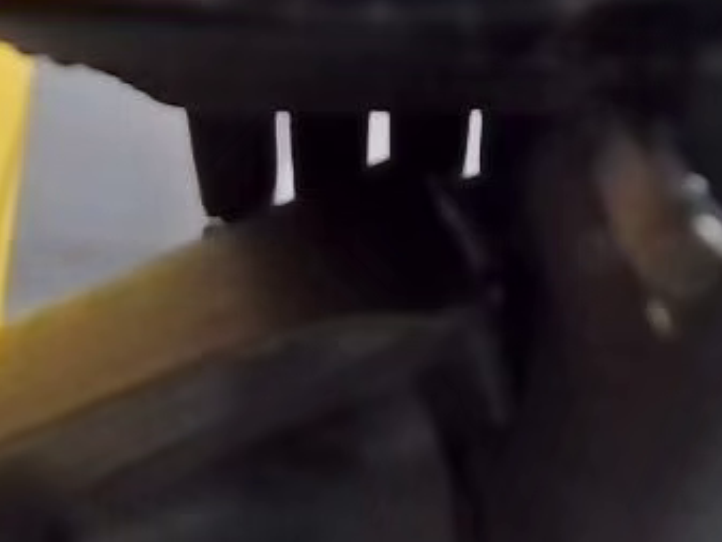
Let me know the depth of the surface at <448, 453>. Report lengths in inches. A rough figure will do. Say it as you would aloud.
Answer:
Three inches.
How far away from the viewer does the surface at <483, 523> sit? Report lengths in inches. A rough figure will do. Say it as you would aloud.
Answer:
Three inches.
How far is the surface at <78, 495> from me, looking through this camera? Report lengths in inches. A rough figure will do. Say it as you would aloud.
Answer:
Three inches.
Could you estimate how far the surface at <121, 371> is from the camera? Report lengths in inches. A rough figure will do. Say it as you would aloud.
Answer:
Three inches.
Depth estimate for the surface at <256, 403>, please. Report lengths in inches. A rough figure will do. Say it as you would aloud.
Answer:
Three inches.
